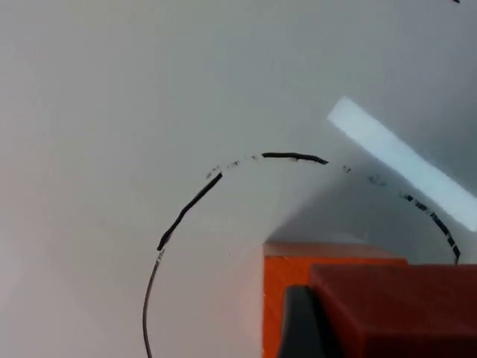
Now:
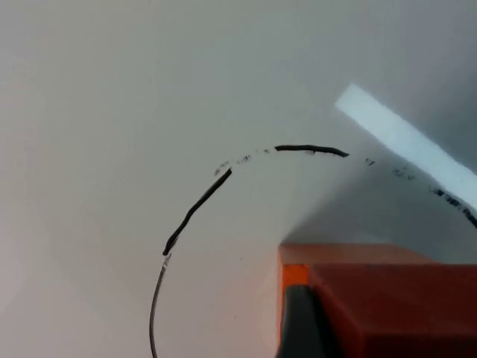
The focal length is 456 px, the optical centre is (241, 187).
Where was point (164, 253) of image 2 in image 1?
[158, 249]
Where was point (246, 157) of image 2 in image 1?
[235, 162]
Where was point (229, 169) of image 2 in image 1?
[220, 173]
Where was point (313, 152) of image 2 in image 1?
[296, 159]
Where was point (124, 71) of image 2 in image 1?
[126, 82]
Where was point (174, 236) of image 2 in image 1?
[168, 233]
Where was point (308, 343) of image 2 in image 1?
on the gripper
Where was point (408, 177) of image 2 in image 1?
[381, 184]
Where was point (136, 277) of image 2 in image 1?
[132, 270]
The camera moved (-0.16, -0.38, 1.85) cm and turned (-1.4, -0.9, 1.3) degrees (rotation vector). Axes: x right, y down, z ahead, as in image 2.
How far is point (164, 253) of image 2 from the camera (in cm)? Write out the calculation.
Match in image 1: (158, 249)
Lens distortion: small
Corrected for the turn = (158, 249) rotated by (1.4, 0.9, -1.3) degrees = (167, 239)
Parallax in y = 239 - 253 = -14 px
Pixels from centre = 239 - 187 = 52 px
Depth = (focal length * move down - pixels from centre * move ahead) / parallax = (456 * (-0.38) - 52 * 1.85) / (-14) = (-173.28 - 96.2) / (-14) = -269.48 / (-14) = 19.2 cm
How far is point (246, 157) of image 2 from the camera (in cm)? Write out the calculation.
Match in image 1: (235, 162)
Lens distortion: small
Corrected for the turn = (235, 162) rotated by (1.4, 0.9, -1.3) degrees = (241, 151)
Parallax in y = 151 - 157 = -6 px, too small to triangulate
Estimated depth ≈ 19.1 cm
